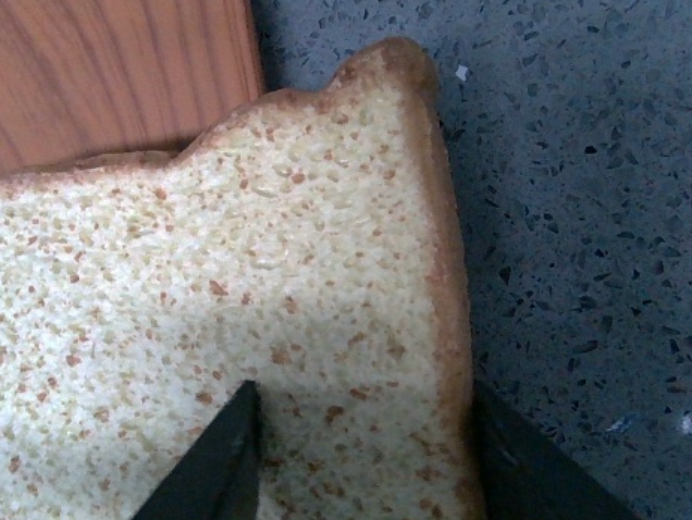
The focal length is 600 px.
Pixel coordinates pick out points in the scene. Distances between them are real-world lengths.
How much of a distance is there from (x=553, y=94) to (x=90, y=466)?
0.11 metres

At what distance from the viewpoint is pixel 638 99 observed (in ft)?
0.39

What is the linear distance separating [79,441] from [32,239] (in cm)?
3.8

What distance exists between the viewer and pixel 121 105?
12.9 cm

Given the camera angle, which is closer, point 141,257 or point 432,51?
point 141,257

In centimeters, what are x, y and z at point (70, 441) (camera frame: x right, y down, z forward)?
(-5.0, 3.3, 10.5)

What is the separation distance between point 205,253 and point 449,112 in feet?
0.20

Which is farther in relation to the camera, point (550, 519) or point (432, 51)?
point (432, 51)

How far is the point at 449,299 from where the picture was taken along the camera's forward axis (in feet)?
0.29

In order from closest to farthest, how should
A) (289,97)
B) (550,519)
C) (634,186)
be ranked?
1. (550,519)
2. (289,97)
3. (634,186)

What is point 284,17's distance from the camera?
12.9 centimetres

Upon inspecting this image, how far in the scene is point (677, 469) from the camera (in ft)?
0.39

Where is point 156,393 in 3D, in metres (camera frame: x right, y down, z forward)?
(-0.033, 0.023, 0.101)

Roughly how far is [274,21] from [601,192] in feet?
0.25

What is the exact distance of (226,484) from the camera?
0.07 m

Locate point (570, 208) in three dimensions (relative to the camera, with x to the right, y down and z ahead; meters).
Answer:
(0.044, -0.010, 0.121)

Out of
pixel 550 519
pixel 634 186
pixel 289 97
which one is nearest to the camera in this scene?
pixel 550 519

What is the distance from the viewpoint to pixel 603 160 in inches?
4.74

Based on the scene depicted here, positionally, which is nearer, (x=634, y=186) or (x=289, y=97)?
(x=289, y=97)

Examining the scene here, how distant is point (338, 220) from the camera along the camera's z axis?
0.09m

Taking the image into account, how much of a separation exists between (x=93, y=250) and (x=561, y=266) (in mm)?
90

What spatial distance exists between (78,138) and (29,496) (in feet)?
0.25

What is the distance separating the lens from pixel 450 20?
0.12 meters
